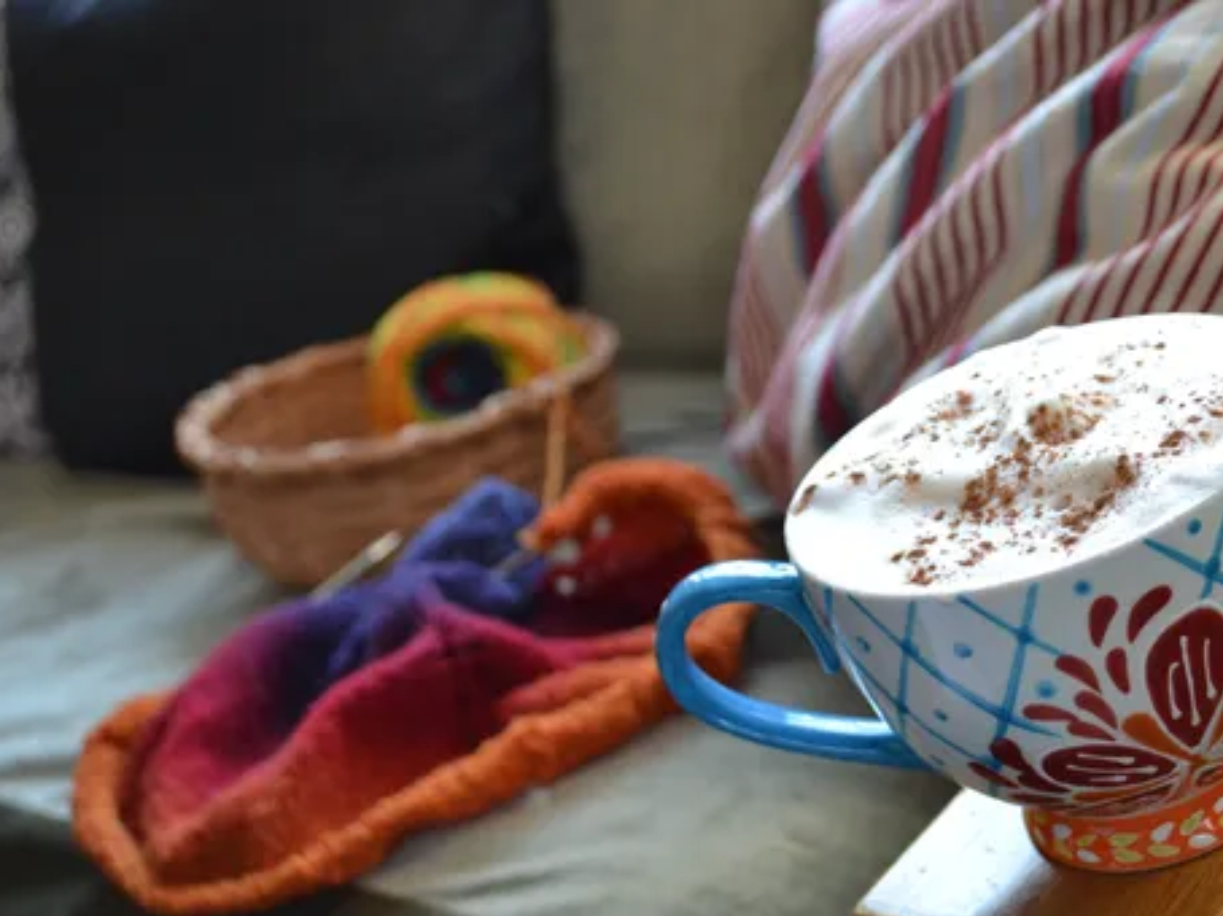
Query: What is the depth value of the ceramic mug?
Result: 59.5 centimetres
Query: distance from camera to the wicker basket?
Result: 109.2 centimetres
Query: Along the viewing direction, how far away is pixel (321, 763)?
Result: 88.4 centimetres
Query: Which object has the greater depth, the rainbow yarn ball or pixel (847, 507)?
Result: the rainbow yarn ball
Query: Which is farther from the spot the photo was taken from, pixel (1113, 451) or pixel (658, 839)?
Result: pixel (658, 839)
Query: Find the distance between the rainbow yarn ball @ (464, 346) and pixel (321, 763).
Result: 32.9 centimetres
